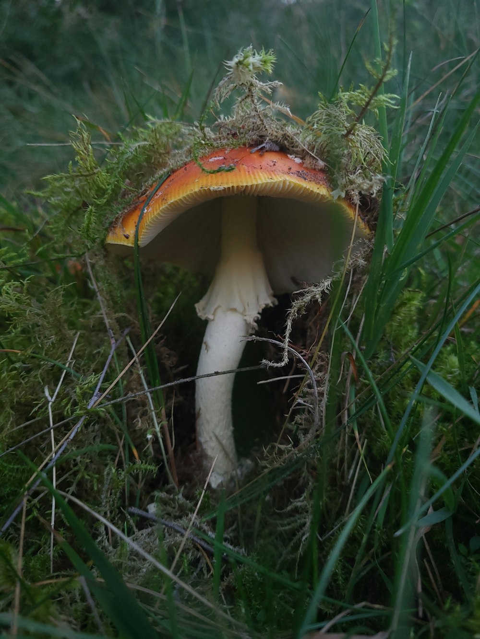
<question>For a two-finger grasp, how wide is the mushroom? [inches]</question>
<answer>3.9 inches</answer>
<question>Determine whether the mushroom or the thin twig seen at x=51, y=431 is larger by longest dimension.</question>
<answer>the mushroom</answer>
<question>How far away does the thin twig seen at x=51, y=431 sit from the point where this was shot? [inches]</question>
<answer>6.6 inches</answer>
